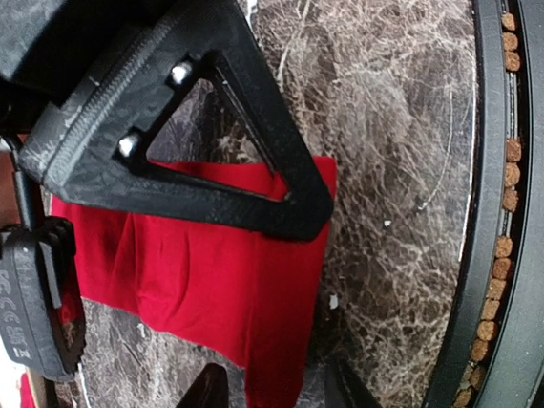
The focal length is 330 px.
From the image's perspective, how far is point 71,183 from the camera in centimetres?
6.5

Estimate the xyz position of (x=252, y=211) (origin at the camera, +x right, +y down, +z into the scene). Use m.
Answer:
(-0.006, 0.002, 0.093)

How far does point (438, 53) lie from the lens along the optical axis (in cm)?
9.9

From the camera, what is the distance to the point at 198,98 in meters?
0.144

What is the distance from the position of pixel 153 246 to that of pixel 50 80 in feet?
0.362

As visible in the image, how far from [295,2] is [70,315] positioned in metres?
0.153

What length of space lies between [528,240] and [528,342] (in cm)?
3.6

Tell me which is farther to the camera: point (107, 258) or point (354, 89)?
point (107, 258)

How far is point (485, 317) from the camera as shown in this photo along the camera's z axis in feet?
0.309

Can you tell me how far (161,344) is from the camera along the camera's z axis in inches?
5.88

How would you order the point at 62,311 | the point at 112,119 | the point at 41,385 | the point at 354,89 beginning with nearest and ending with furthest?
the point at 112,119 < the point at 62,311 < the point at 354,89 < the point at 41,385

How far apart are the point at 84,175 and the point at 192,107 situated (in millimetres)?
88

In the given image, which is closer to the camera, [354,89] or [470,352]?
[470,352]

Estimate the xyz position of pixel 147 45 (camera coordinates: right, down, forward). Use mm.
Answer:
(-28, -35, 63)

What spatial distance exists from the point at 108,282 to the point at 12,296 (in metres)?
0.095

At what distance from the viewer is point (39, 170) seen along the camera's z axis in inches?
2.44

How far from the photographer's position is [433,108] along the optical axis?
10.0 centimetres

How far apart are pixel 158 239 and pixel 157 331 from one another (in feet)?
0.146

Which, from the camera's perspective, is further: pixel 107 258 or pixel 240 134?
pixel 107 258

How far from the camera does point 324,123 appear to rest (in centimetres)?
11.8

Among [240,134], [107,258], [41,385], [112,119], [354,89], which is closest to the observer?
[112,119]

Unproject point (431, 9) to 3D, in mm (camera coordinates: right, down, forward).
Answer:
(61, -74, 99)

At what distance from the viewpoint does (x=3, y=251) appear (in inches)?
2.77
